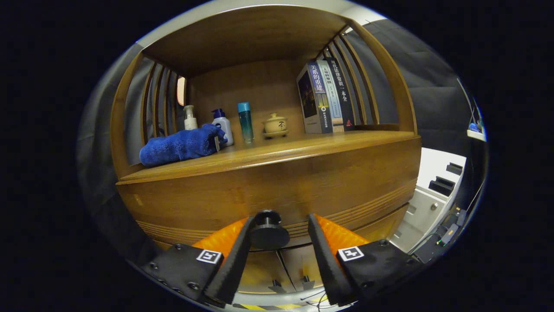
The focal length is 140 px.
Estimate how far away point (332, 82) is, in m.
0.314
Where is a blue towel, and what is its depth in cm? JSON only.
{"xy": [189, 144], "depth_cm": 20.3}
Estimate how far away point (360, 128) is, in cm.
33.4
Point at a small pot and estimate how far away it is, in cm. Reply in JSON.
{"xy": [275, 124], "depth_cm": 40.9}
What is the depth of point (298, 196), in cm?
15.1
